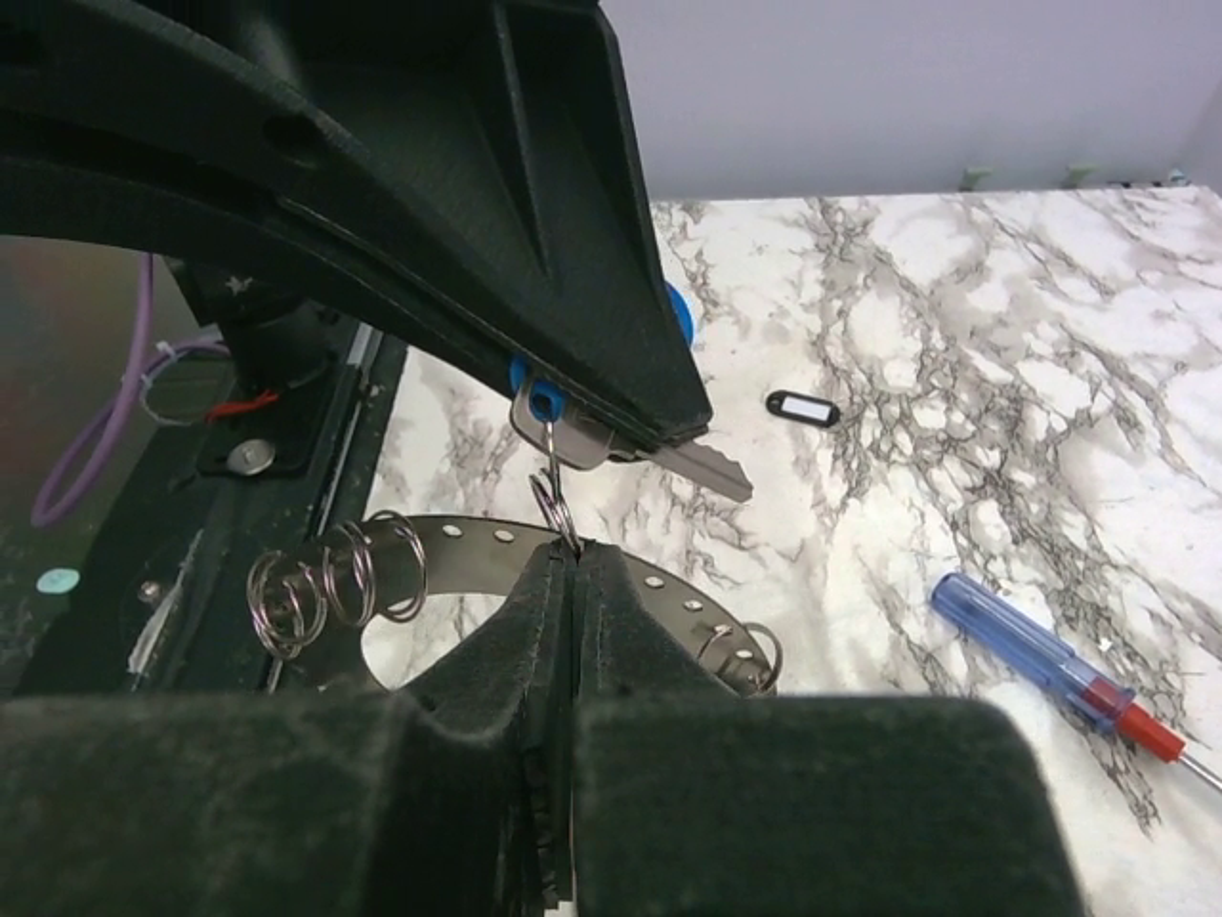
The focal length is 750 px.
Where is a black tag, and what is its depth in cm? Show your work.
Position in the image: (802, 405)
Edges: (766, 399), (838, 417)
Span in pixels = √((838 − 766)² + (417 − 399)²) = 74 px
True span ≈ 4.8 cm
Depth = focal length × true span ÷ span in pixels = 750 × 4.8 ÷ 74 = 48.6 cm
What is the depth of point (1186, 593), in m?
0.394
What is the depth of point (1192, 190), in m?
0.679
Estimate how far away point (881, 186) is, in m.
0.742
